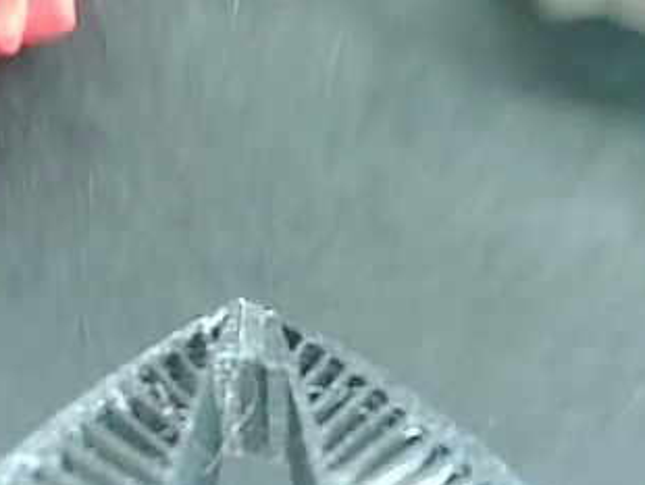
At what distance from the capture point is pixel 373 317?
22.1cm

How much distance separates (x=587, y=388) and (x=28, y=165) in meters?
0.140

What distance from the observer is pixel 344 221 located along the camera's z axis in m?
0.221

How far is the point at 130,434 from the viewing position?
10.4cm

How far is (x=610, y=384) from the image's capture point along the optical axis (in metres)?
0.227

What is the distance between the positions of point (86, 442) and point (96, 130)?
126mm

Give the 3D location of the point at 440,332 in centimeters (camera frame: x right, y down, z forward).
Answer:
(2.7, 2.1, 22.2)

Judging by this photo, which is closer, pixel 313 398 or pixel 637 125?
pixel 313 398

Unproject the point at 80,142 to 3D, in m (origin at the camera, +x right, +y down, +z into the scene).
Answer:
(-0.056, -0.023, 0.215)

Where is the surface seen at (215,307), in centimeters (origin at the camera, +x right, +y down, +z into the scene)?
(-2.5, 1.5, 21.7)

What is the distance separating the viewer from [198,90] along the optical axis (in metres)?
0.219

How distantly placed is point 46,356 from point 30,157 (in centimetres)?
4.5

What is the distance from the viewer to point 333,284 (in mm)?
220

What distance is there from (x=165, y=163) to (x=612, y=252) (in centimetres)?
10.8

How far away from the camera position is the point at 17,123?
21.4 centimetres

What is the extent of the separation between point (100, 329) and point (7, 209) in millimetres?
35

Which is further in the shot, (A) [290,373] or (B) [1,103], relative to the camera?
(B) [1,103]

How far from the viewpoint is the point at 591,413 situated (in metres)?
0.226

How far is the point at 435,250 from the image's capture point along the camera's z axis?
0.223 m
